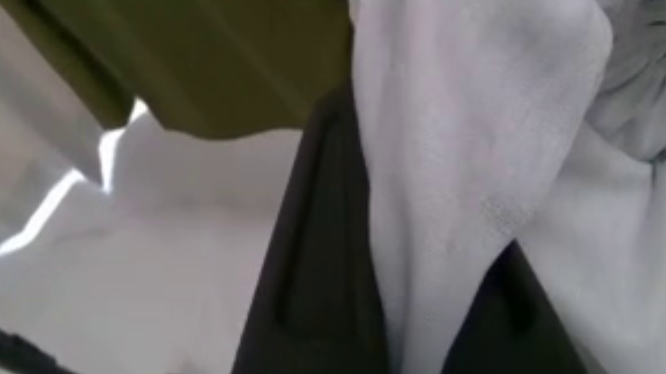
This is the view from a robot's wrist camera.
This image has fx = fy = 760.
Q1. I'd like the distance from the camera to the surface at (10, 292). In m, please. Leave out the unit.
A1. 1.49

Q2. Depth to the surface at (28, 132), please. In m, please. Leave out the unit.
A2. 1.43

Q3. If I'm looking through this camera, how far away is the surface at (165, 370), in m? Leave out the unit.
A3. 1.27

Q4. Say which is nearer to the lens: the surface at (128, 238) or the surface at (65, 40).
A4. surface at (65, 40)

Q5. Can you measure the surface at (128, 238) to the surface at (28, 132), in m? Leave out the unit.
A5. 0.28

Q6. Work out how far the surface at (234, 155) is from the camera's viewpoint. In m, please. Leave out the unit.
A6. 1.45

